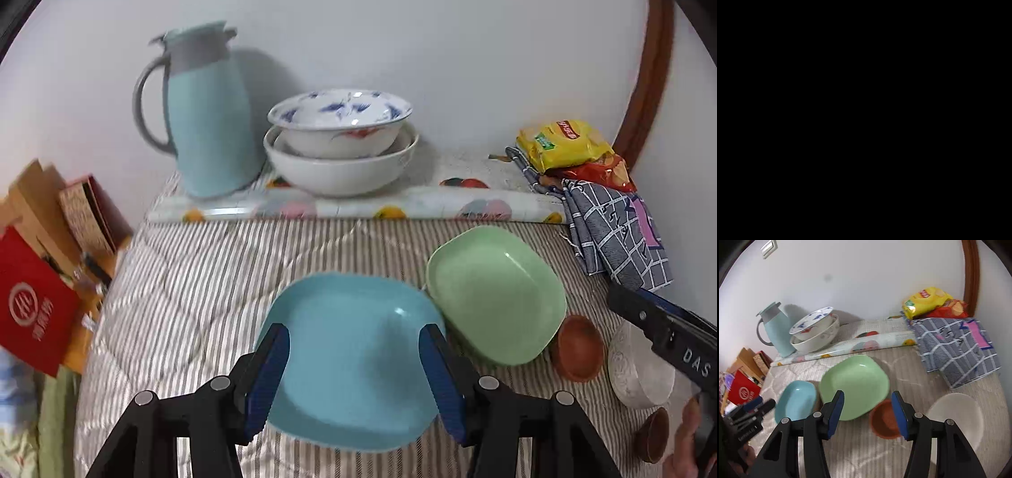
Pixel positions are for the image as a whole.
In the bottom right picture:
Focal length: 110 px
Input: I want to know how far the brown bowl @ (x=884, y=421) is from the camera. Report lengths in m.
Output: 0.194
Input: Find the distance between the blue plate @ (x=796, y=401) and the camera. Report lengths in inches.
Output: 10.0
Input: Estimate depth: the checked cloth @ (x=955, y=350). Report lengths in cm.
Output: 21.1
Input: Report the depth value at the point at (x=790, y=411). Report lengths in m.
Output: 0.238
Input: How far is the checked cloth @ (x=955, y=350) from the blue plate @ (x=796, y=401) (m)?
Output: 0.435
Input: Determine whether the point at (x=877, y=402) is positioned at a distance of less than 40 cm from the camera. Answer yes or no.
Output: Yes
